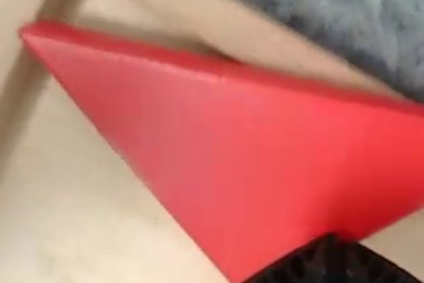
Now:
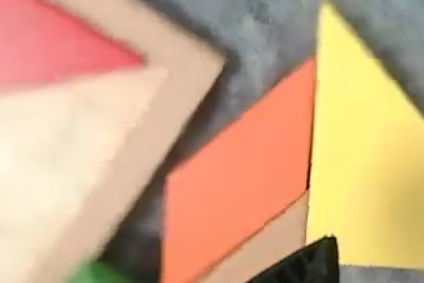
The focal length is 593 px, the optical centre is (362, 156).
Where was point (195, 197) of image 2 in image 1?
out of view
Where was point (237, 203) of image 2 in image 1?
out of view
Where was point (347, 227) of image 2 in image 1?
out of view
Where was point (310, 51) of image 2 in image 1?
out of view
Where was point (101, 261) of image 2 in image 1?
out of view
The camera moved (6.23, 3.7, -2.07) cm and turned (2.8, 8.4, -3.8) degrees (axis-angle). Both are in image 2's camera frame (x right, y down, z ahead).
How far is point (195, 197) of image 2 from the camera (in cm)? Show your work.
Same point in image 1: out of view, so can't triangulate
Depth by eye ≈ 14.9 cm
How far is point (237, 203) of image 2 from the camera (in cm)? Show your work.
Same point in image 1: out of view, so can't triangulate
Depth by eye ≈ 15.1 cm
